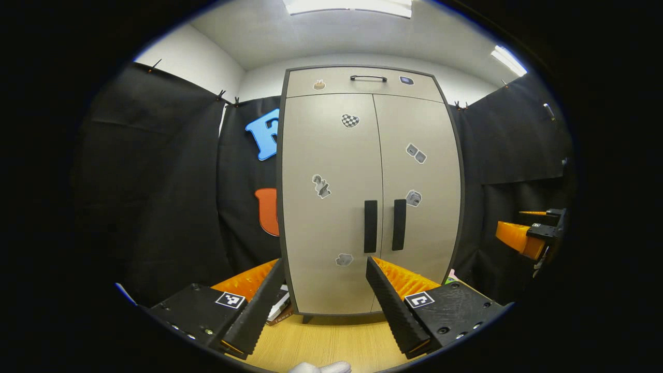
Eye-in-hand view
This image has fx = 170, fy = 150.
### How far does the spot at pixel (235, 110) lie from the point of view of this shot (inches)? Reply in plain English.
The depth of the spot at pixel (235, 110) is 33.9 inches.

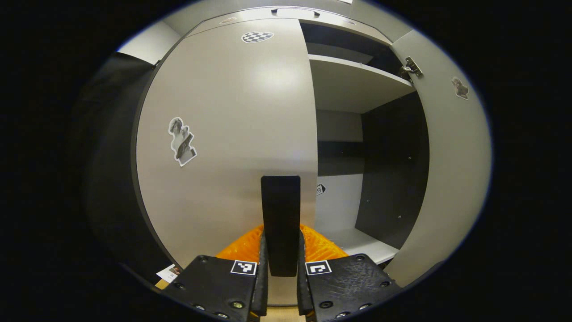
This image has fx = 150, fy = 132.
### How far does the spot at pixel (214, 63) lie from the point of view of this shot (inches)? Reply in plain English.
The depth of the spot at pixel (214, 63) is 4.9 inches.

